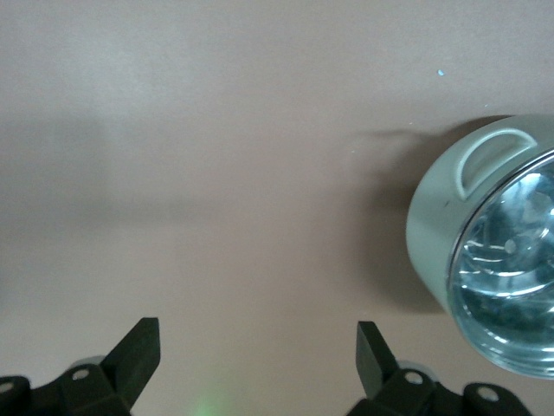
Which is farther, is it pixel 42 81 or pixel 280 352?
pixel 280 352

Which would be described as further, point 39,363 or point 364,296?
point 39,363

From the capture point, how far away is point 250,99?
390mm

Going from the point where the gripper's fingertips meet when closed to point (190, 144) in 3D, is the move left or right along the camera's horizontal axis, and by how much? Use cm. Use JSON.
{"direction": "left", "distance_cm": 10.0}

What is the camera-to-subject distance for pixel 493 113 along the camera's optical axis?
1.264 ft

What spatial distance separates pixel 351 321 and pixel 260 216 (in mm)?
211

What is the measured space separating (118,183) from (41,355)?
34.2cm

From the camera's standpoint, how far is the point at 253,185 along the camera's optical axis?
1.399 ft

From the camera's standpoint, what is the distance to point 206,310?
497 millimetres

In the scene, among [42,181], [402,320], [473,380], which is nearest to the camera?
[42,181]

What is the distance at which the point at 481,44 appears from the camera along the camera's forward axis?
36.1cm

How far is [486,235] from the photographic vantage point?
1.326 feet

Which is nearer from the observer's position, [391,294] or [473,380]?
[391,294]

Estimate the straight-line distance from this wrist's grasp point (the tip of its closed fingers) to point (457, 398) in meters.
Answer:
0.090

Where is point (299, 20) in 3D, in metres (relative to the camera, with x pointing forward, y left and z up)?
(0.360, -0.021, 0.206)

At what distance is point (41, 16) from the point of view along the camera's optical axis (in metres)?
0.367

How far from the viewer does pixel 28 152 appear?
422 mm

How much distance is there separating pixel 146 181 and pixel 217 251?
13.1 cm

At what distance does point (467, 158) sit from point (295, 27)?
0.225 m

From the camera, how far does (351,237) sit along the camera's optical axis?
0.447 m

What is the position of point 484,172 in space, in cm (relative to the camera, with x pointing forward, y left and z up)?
(29.1, -17.9, 3.5)

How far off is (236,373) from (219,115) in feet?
1.312

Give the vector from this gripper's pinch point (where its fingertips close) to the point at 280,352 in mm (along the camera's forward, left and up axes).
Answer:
(354, -11, -155)

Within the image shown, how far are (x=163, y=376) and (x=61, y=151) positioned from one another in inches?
14.89

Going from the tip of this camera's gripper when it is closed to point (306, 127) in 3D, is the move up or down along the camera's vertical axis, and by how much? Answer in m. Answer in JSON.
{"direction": "up", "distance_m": 0.162}

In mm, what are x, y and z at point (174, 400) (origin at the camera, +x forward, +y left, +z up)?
(565, 179, -321)

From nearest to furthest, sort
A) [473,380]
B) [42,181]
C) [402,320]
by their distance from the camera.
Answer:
[42,181]
[402,320]
[473,380]
